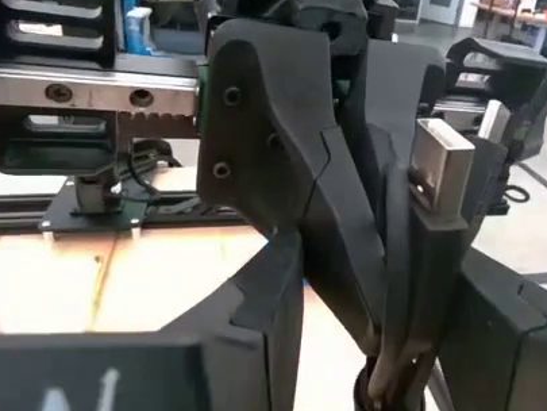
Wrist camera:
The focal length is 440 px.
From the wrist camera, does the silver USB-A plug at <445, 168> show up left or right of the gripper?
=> right
